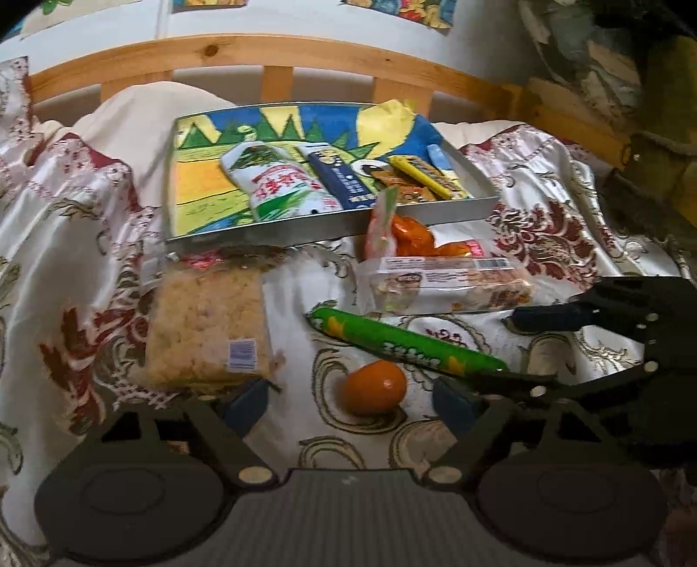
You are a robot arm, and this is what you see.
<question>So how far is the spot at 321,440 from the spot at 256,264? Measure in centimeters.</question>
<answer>13 cm.</answer>
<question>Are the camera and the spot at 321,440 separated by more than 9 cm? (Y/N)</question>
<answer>Y.</answer>
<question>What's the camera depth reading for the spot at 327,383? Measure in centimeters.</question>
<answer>19 cm.</answer>
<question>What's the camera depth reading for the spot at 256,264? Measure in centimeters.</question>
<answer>22 cm.</answer>
